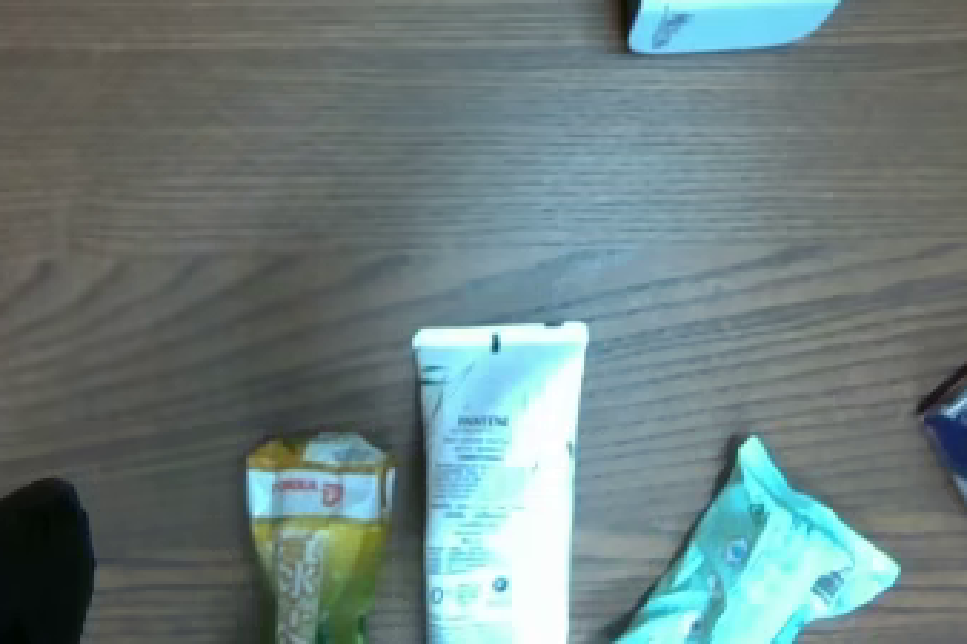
<question>What's the spacing between the jaw tips and the green packet located at (318, 479)?</question>
<answer>Around 28 centimetres, I'd say.</answer>
<question>How far forward, along the gripper's axis, is the white Pantene conditioner tube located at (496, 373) from the tips of the jaws?</question>
<answer>24 centimetres.</answer>
